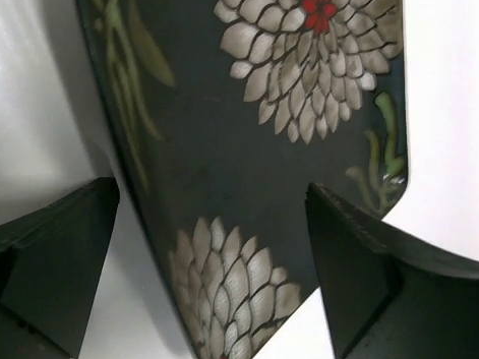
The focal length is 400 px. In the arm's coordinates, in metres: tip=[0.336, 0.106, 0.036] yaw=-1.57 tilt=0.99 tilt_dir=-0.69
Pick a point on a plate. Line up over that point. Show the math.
Plate: at (234, 93)
Spot straight below the gripper: (184, 183)
Offset right in the image ≈ 0.030 m
Offset up in the image ≈ 0.034 m
Image right, in the arm's axes = (cos(yaw), sin(yaw)) = (cos(-1.57), sin(-1.57)) = (0.001, -1.000)
Image up, in the arm's axes = (-sin(yaw), cos(yaw)) = (1.000, 0.001)
Move = offset right * image right + offset up * image up = 0.030 * (0.001, -1.000) + 0.034 * (1.000, 0.001) = (0.034, -0.030) m
Target = tip + move = (0.336, 0.106) + (0.034, -0.030) = (0.370, 0.076) m
Distance to move = sqrt(0.034^2 + (-0.030)^2) = 0.045 m
Already lined up (within 0.02 m)? 0.045 >= 0.02, so no
